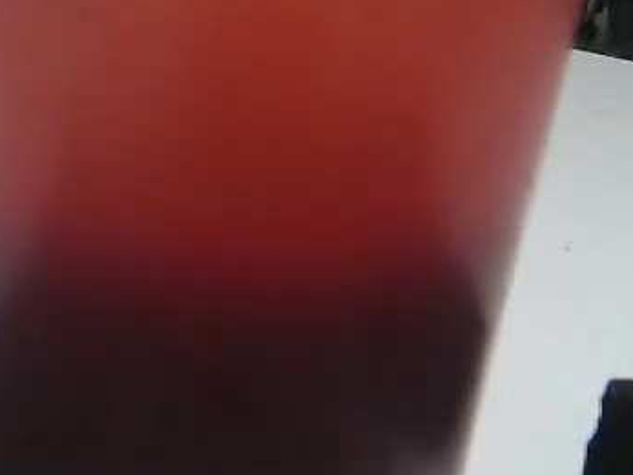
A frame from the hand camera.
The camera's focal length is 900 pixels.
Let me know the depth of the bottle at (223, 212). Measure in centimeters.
about 7.3 cm
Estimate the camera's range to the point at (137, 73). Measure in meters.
about 0.068 m
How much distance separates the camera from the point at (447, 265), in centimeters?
about 8.6 cm
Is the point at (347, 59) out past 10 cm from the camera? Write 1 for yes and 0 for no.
0
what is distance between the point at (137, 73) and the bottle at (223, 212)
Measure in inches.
about 0.5 in
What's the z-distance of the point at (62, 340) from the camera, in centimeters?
about 8.2 cm
